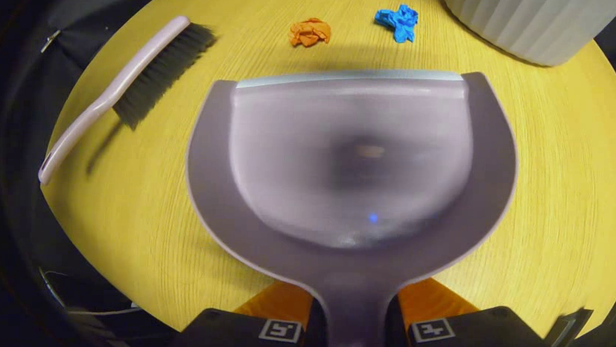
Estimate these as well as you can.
Operator: The dustpan at x=354, y=160 is how far from pixel x=193, y=249?
Robot: 0.150 meters.
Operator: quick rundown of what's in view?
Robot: A dustpan held by the gripper, a hand brush, an orange scrap, a blue scrap and a ribbed whitish container on a yellow round table.
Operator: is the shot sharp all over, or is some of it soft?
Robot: Some of it is soft
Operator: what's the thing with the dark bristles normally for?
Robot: Sweeping up debris
Operator: Checking: how far is the crumpled blue scrap at x=399, y=22 from my camera right now?
Robot: 0.163 meters.
